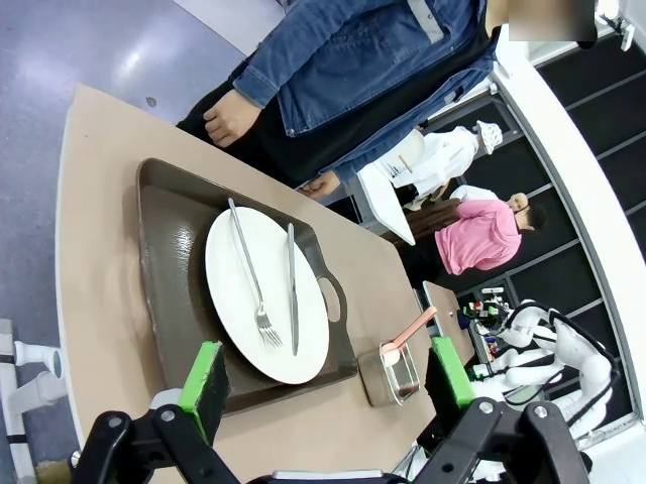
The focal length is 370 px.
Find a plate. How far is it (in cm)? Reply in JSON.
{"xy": [270, 253], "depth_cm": 53.8}
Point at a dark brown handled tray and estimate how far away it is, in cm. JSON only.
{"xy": [167, 261], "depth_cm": 37.2}
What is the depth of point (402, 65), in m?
0.581
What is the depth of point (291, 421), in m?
0.433
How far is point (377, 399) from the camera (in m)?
0.626
